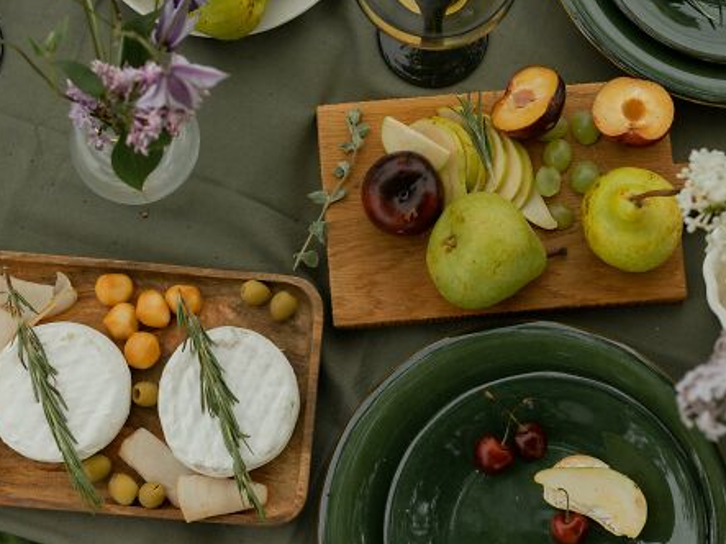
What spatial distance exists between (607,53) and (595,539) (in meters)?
0.47

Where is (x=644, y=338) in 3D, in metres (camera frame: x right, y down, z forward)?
(0.29, 0.07, 1.16)

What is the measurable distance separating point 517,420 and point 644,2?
43 centimetres

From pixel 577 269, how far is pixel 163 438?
0.44 metres

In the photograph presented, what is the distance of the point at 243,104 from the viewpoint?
3.93 ft

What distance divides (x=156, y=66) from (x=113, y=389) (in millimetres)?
419

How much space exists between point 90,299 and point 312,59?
33 centimetres

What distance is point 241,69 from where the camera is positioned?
47.0 inches

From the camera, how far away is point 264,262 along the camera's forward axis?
1192 millimetres

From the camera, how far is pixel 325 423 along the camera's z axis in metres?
1.17

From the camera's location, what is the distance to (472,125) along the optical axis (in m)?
1.12

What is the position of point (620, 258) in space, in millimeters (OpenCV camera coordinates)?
(247, -13, 1089)

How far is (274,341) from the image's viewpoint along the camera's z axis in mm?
1169

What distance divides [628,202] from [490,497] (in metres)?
0.32

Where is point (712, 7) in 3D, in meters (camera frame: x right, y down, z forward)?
(0.35, -0.26, 1.12)

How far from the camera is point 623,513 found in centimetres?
107

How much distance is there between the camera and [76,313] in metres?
1.17

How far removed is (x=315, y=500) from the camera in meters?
1.16
